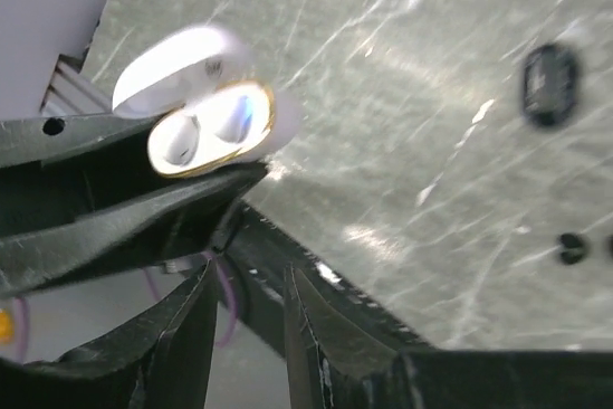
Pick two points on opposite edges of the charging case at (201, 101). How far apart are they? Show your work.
Physical span ≈ 4.7 cm
Edges: (158, 42), (244, 161)
Span in pixels = √((244 − 158)² + (161 − 42)²) = 147 px
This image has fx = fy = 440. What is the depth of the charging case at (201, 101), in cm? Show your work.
Distance from the camera = focal length × physical span / span in pixels = 440 × 4.7 / 147 = 14.1 cm
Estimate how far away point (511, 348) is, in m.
0.387
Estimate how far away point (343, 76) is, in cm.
45.1
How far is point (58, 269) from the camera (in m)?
0.174
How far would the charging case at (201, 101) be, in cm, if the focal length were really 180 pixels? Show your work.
Distance from the camera = focal length × physical span / span in pixels = 180 × 4.7 / 147 = 5.8 cm
